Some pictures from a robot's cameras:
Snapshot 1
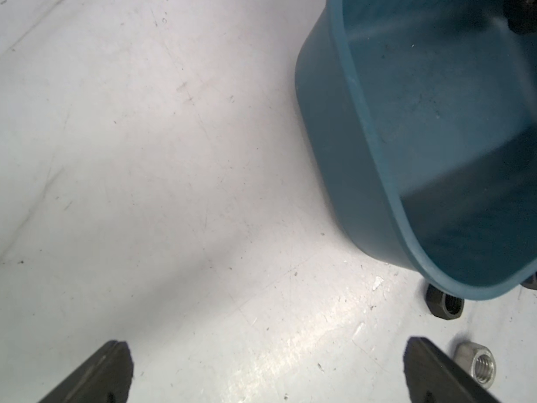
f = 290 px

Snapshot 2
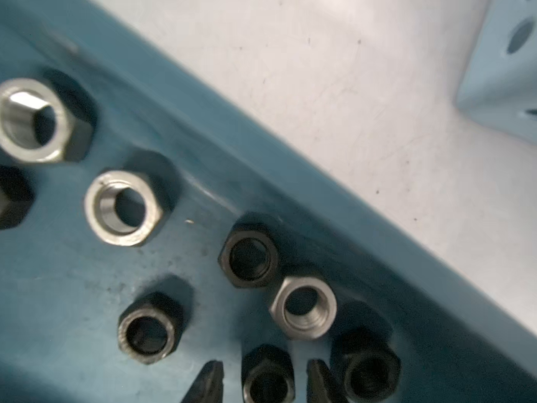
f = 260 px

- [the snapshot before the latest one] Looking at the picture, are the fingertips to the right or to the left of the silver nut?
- Left
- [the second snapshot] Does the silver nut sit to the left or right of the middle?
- Left
